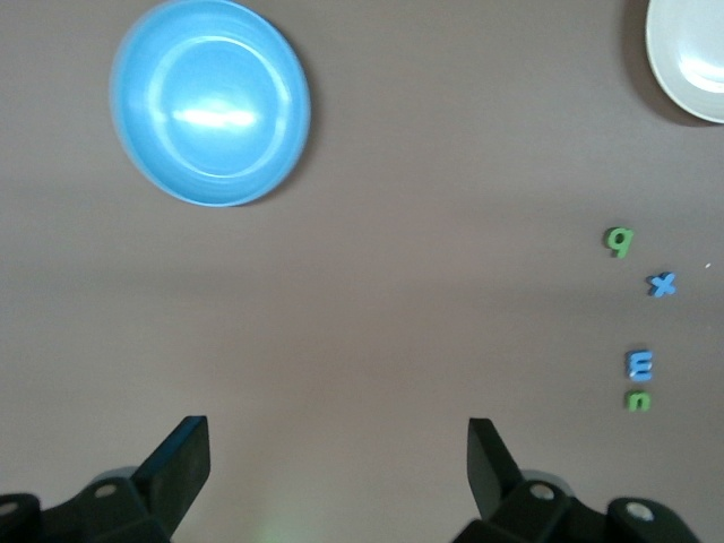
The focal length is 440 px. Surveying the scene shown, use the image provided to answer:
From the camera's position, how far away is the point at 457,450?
0.56m

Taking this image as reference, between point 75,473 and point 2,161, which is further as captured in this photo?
point 75,473

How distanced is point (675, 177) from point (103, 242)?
641 millimetres

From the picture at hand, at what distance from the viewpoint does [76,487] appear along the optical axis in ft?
1.97

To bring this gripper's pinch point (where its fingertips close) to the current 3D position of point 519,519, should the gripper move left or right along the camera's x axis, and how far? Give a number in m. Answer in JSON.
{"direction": "right", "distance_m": 0.044}

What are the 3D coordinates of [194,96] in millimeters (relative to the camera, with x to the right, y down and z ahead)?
(-179, -187, 454)

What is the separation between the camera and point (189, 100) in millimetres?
455

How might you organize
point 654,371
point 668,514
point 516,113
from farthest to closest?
point 654,371, point 516,113, point 668,514

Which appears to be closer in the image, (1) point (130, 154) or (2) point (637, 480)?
(1) point (130, 154)

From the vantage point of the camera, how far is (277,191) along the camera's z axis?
0.48 metres

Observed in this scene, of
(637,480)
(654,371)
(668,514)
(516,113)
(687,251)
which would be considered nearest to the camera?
(668,514)

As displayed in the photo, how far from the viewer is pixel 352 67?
447 mm

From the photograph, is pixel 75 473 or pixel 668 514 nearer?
pixel 668 514

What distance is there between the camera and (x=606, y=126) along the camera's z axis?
45.1 cm

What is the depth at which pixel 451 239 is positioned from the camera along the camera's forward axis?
0.49m

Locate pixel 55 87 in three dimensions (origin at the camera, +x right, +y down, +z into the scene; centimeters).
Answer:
(-33.1, -20.2, 46.5)

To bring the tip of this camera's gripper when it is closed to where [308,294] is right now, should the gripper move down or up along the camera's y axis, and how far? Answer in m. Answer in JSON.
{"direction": "up", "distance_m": 0.041}

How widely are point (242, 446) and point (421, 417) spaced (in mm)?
236

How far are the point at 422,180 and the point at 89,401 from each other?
1.655 feet

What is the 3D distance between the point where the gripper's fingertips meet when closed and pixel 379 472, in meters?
0.45

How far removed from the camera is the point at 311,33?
0.44 m

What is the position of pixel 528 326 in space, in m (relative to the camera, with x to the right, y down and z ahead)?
(0.191, 0.059, 0.513)

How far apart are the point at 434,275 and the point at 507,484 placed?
0.39 meters

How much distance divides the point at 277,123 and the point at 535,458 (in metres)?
0.51

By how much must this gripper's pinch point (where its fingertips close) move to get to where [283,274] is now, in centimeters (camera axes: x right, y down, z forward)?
(-8.5, -6.5, 34.3)

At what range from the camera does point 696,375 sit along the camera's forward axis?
0.52m

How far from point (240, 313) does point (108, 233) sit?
0.582 ft
